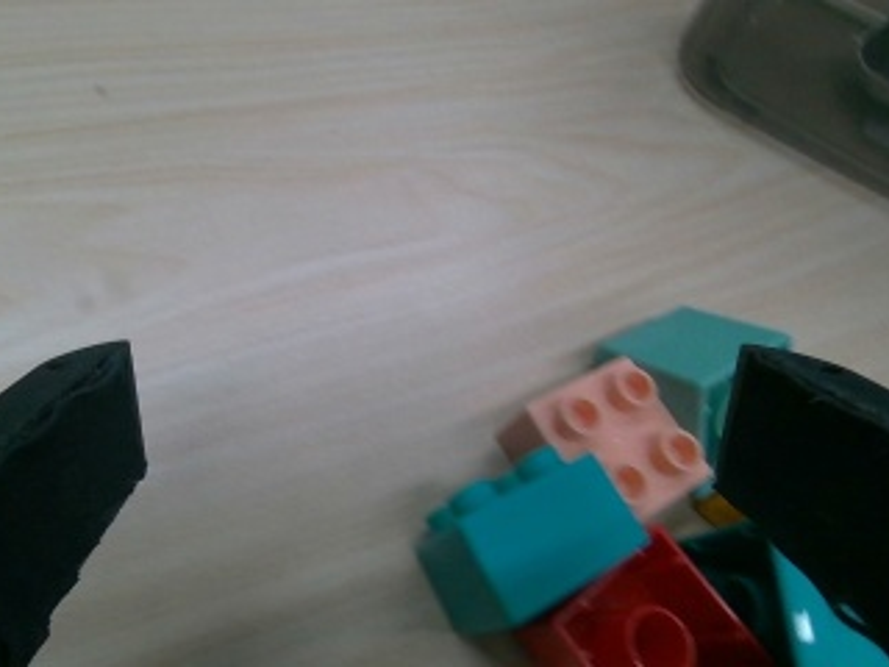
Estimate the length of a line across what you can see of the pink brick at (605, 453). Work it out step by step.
True size ≈ 3.1 cm
Edge pixels: (559, 391), (654, 518)
Apparent size = √((654 − 559)² + (518 − 391)²) = 159 px
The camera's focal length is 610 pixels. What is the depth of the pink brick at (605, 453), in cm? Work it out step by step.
Depth = focal length × true size / apparent size = 610 × 3.1 / 159 = 11.9 cm
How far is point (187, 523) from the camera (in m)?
0.126
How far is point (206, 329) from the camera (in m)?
0.148
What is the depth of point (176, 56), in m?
0.191
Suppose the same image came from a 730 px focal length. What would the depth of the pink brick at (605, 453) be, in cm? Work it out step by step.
Depth = focal length × true size / apparent size = 730 × 3.1 / 159 = 14.2 cm
